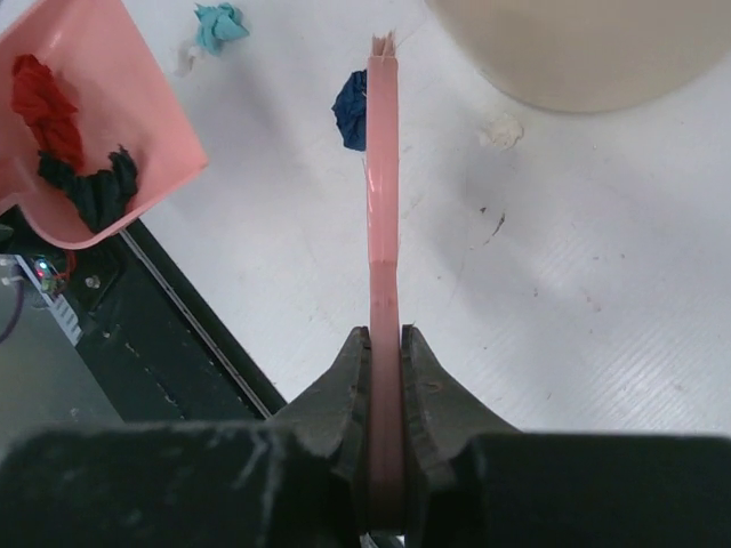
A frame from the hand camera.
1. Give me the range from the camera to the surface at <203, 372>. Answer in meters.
0.471 m
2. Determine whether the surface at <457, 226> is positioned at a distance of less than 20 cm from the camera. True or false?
false
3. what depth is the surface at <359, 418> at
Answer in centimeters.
8.4 cm
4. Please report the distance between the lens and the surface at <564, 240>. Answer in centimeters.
33.5 cm
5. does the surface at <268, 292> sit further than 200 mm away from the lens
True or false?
true
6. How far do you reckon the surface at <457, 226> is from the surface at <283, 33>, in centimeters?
23.1 cm
